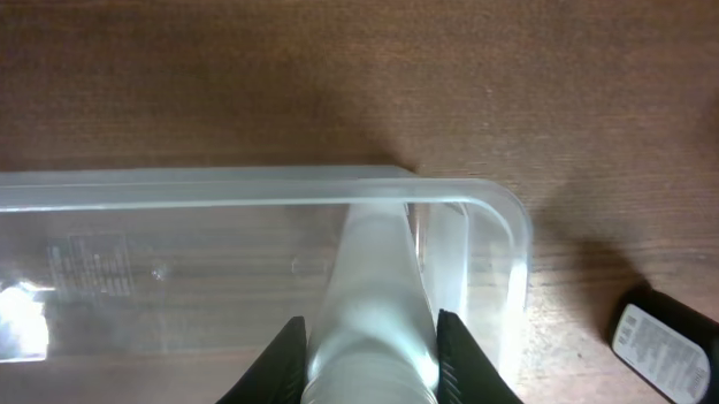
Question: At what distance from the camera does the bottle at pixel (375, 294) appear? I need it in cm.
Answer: Around 9.1 cm.

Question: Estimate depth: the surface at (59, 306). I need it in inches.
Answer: I'd estimate 8.4 in.

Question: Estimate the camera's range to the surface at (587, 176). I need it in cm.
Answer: It's about 22.3 cm away.

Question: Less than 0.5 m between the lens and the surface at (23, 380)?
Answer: Yes

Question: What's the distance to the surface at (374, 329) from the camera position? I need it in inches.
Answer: It's about 3.2 in away.

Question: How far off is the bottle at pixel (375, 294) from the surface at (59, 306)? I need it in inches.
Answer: Straight line: 8.7 in.

